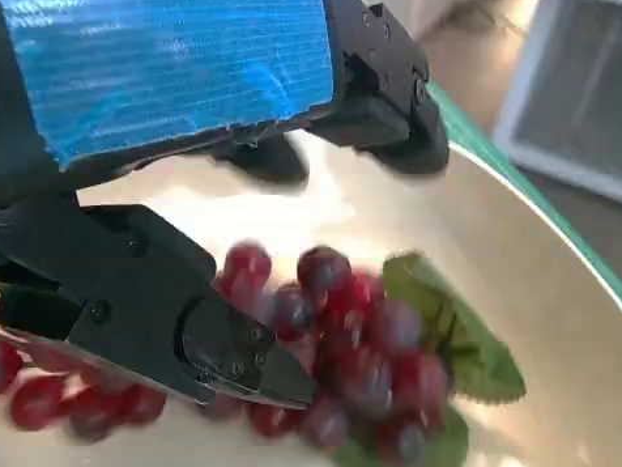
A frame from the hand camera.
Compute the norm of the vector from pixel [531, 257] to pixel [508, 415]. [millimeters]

Approx. 75 mm

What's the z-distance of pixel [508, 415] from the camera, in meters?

Approx. 0.216 m

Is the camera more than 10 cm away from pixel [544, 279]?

Yes

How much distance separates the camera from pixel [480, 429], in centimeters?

Approx. 21.1 cm

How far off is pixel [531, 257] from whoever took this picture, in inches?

Approx. 9.6 in

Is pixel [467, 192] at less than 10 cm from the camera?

No

